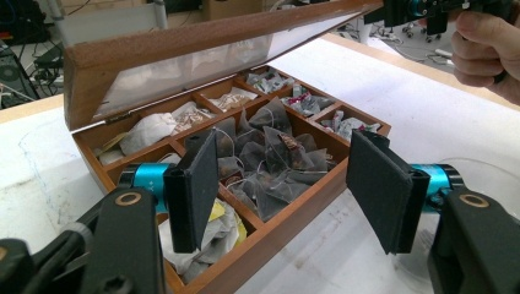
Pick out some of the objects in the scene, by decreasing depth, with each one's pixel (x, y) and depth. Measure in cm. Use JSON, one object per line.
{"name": "black computer tower", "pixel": [16, 88], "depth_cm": 129.4}
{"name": "pyramid tea bag", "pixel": [272, 114], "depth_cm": 28.9}
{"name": "white tea bag", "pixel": [153, 128], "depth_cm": 25.6}
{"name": "white tea bag", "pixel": [108, 157], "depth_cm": 24.5}
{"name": "white tea bag", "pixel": [172, 158], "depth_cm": 23.0}
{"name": "white tea bag", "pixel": [221, 234], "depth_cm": 18.3}

